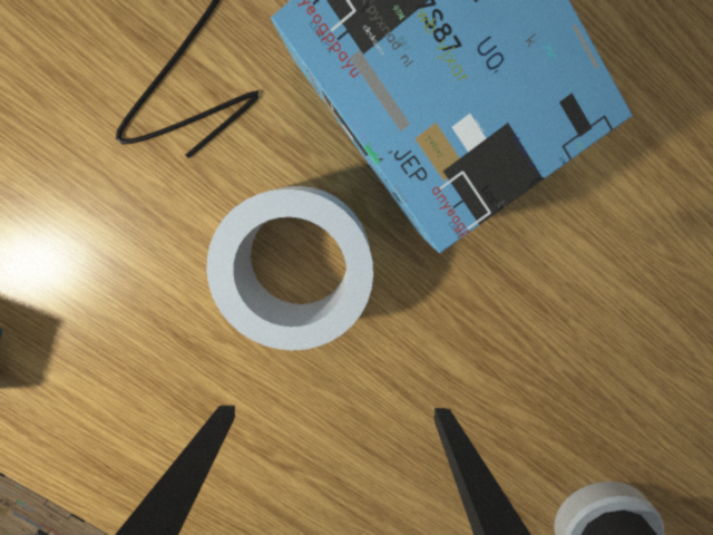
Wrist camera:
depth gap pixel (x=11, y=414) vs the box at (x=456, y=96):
13cm
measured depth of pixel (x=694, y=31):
28cm
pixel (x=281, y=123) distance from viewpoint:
29cm
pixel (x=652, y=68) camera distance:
29cm
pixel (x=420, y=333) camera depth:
33cm
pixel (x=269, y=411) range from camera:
35cm
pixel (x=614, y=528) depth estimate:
34cm
